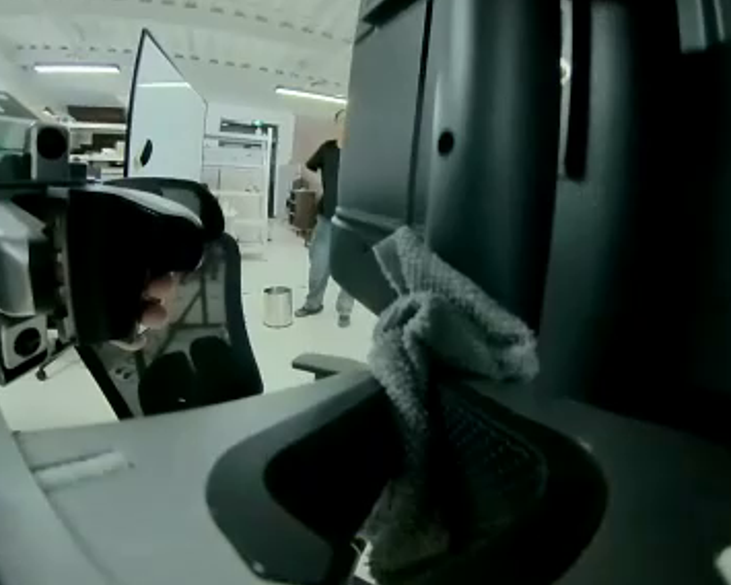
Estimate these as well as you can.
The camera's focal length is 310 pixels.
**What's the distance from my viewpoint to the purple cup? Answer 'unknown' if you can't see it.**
unknown

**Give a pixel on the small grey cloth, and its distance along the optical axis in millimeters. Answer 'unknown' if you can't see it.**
[447, 365], 105 mm

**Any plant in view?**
No.

